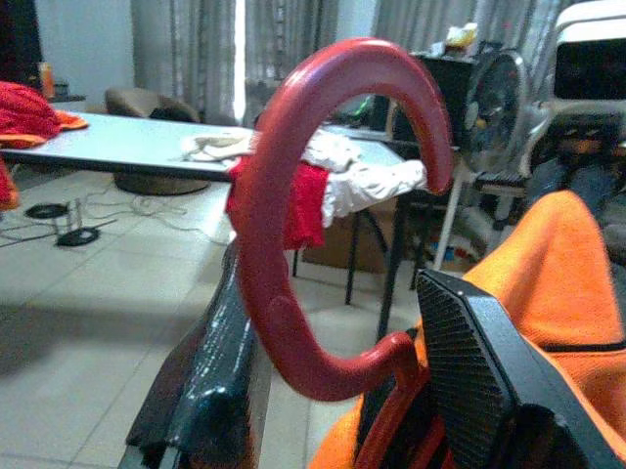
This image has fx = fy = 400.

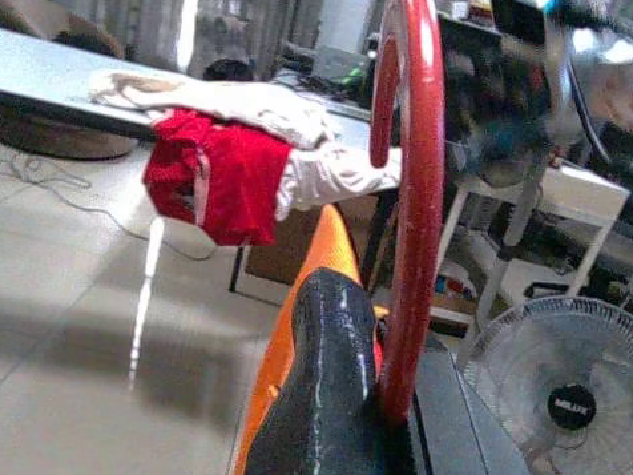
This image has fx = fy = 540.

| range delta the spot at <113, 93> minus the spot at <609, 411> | -6.7 inches |
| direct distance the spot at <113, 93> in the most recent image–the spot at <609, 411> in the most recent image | 45.2 inches |
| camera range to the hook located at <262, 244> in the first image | 2.2 inches |
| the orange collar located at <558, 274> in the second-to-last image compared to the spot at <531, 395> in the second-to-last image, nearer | the spot at <531, 395> in the second-to-last image |
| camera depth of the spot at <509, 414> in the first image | 2.4 inches |
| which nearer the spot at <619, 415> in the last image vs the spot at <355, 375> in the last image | the spot at <355, 375> in the last image |
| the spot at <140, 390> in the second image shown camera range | 48.7 inches |
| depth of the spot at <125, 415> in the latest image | 45.4 inches |
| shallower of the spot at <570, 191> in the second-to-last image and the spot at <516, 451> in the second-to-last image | the spot at <516, 451> in the second-to-last image |
